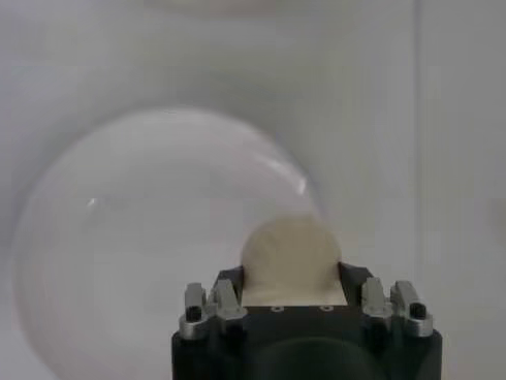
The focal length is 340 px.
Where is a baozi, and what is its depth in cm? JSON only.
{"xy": [291, 258], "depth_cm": 22.9}
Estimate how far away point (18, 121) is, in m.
0.322
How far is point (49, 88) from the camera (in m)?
0.331
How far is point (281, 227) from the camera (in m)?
0.234
